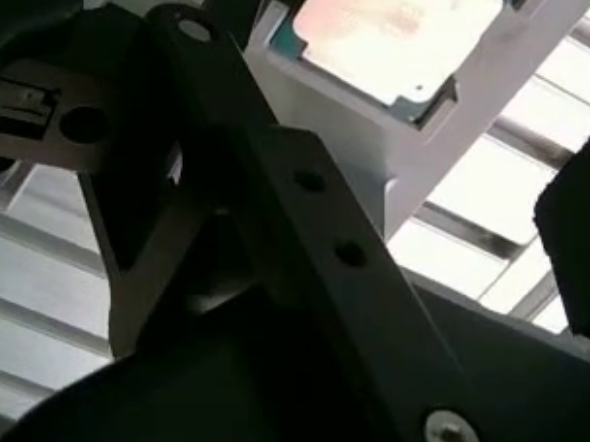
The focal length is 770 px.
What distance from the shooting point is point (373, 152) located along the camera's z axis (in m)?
0.233

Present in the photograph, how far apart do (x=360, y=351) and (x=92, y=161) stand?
5.3 centimetres

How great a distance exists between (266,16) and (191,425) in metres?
0.145

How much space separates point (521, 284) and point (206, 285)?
7.78 inches

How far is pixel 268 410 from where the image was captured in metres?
0.070

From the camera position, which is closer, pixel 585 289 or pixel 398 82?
pixel 585 289

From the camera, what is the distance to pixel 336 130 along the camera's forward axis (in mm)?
230

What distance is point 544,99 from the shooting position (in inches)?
8.83

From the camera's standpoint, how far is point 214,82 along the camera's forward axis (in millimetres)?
98

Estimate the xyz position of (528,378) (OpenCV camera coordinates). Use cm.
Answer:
(2.5, 1.7, 8.3)

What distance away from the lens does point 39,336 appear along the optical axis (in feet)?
1.023

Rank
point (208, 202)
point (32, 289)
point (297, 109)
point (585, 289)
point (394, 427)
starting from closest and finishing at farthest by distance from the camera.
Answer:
point (394, 427), point (208, 202), point (585, 289), point (297, 109), point (32, 289)

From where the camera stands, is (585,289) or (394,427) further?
(585,289)

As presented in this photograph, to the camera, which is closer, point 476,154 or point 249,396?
point 249,396

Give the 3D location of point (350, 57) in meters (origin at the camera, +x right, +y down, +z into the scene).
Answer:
(0.014, -0.043, 0.198)

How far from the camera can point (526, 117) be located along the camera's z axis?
22.9 cm

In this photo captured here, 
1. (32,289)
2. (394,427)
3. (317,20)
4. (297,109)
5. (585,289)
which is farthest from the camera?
(32,289)

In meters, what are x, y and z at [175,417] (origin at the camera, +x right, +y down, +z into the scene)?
(-0.010, 0.016, 0.066)

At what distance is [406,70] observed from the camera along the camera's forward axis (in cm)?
19.8

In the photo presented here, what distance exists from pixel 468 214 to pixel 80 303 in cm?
14.7

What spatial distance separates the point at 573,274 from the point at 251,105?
6.9cm

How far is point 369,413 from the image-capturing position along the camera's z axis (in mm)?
65
